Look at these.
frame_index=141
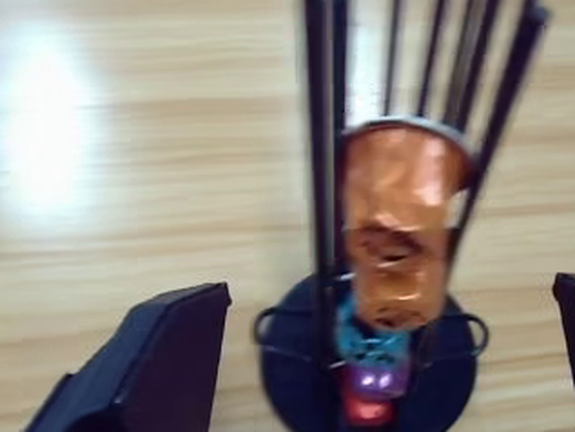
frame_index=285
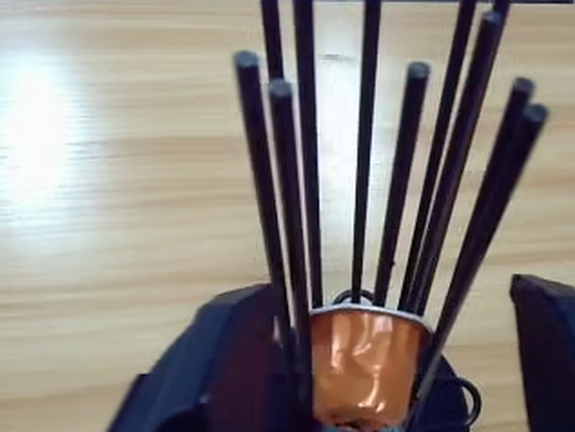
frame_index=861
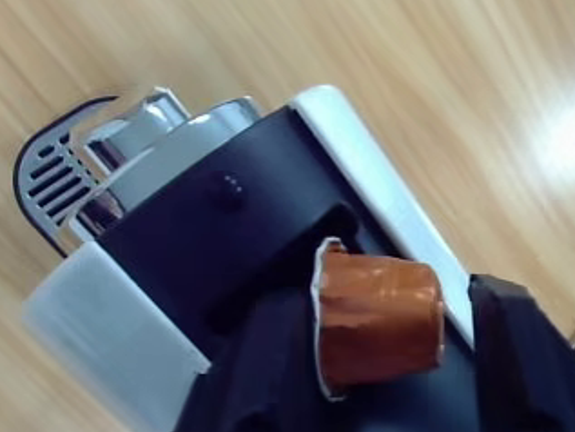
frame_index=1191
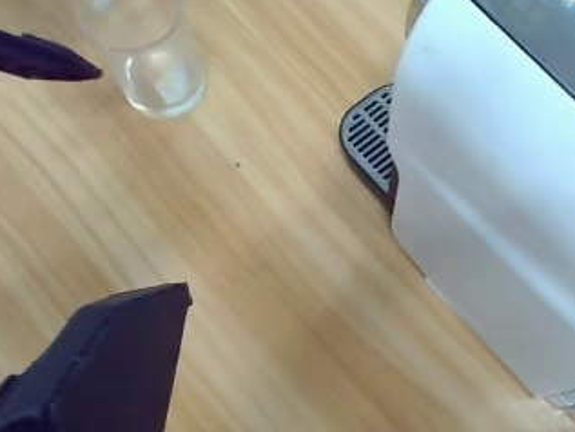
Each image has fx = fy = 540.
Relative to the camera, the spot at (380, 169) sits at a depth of 42.7 cm.
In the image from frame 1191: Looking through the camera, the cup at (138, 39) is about 51.1 cm away.
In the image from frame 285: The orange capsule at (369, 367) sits 11.2 cm from the camera.
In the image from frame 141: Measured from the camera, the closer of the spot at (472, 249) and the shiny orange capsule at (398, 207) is the shiny orange capsule at (398, 207).
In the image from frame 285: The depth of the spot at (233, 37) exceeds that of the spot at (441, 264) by 14.0 cm.
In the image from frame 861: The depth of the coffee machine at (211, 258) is 11.5 cm.
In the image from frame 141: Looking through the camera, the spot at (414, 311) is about 14.4 cm away.
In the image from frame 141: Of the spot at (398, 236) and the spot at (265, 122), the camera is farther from the spot at (265, 122).
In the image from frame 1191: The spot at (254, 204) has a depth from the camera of 44.9 cm.
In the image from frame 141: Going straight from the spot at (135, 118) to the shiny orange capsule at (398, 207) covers 29.8 cm.
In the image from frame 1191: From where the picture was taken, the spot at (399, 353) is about 39.0 cm away.
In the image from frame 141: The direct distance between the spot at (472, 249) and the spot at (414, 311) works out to 17.9 cm.
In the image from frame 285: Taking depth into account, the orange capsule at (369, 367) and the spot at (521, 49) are 40.1 cm apart.
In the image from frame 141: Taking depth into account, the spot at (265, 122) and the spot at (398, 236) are 26.9 cm apart.
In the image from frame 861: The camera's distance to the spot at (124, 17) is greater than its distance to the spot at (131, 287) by 22.5 cm.
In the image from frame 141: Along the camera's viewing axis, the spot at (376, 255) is 13.0 cm out.
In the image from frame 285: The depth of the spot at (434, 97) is 39.9 cm.
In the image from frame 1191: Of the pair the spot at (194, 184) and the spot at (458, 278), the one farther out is the spot at (194, 184).
